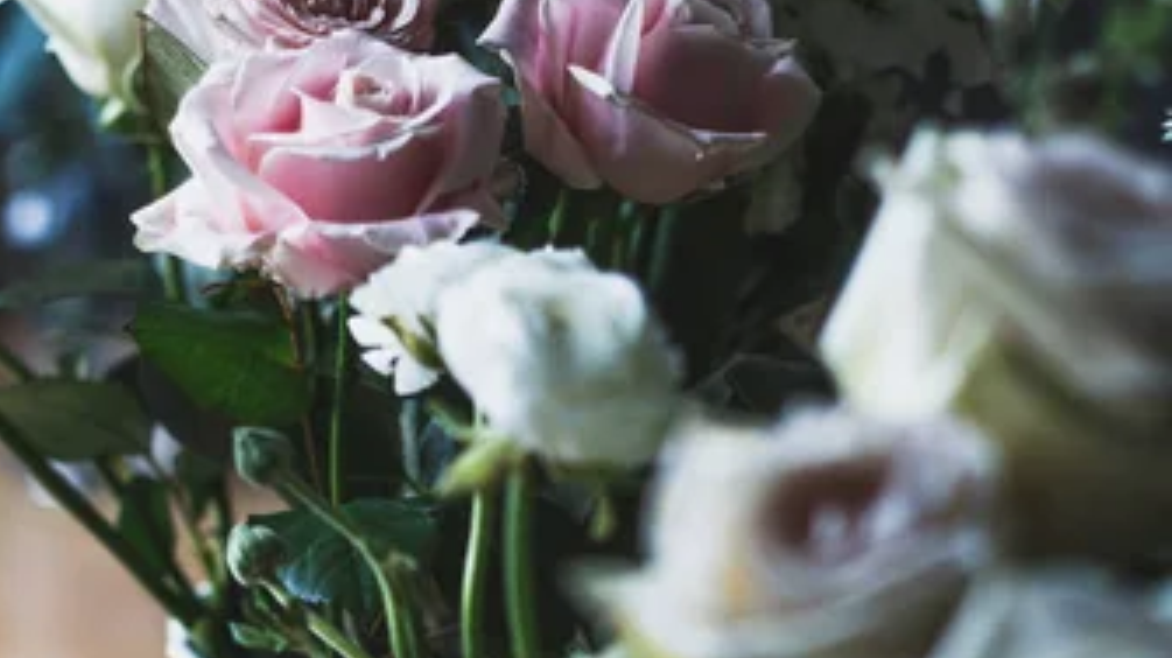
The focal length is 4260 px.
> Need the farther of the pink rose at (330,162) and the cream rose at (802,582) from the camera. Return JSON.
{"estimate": "pink rose"}
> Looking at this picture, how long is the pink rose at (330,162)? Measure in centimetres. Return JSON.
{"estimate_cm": 6.8}
